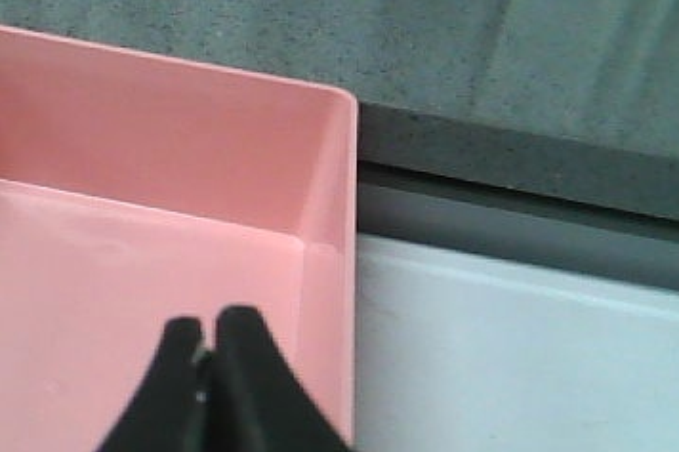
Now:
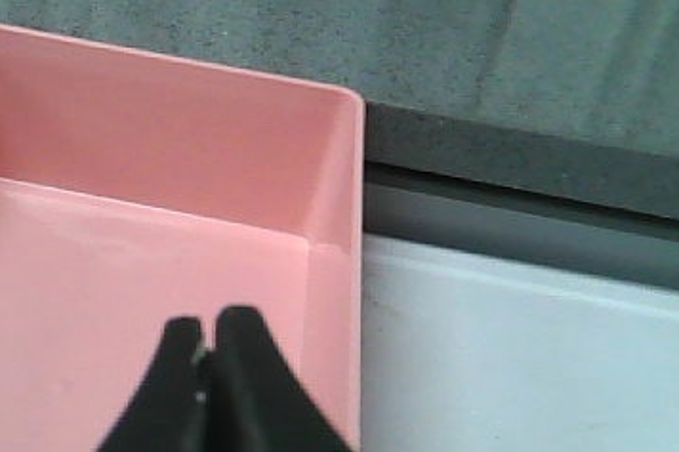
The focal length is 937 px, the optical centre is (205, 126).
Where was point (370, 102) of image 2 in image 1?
[364, 102]
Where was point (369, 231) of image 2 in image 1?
[363, 231]
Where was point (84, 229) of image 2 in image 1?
[79, 230]
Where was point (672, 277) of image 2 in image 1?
[665, 276]
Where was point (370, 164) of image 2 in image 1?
[365, 164]
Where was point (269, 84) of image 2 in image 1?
[264, 85]
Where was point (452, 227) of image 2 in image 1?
[447, 227]
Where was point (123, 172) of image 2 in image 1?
[117, 172]
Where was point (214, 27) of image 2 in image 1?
[209, 28]
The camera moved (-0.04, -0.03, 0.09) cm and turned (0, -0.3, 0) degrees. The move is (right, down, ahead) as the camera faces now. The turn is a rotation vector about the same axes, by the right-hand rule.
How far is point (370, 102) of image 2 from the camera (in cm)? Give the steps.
Same point in image 1: (364, 102)
Lens distortion: small
With the camera's turn undone = (364, 102) rotated by (0, 0.3, 0) degrees = (369, 102)
Parallax in x = 369 − 370 = -1 px, too small to triangulate
Depth by eye ≈ 52.2 cm
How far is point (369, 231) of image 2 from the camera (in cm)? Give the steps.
Same point in image 1: (363, 231)
Lens distortion: small
With the camera's turn undone = (363, 231) rotated by (0, 0.3, 0) degrees = (368, 231)
Parallax in x = 368 − 369 = -1 px, too small to triangulate
Depth by eye ≈ 58.0 cm
